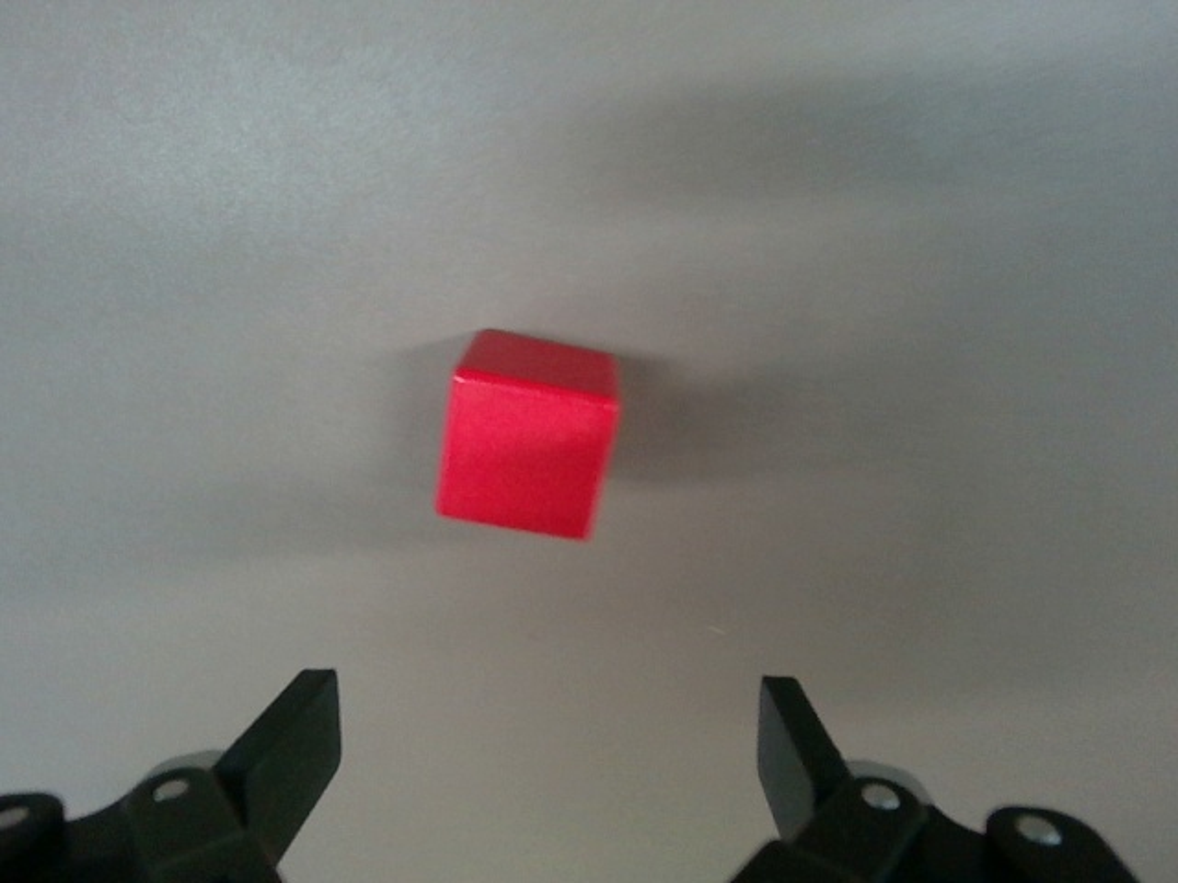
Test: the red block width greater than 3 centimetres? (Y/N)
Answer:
Y
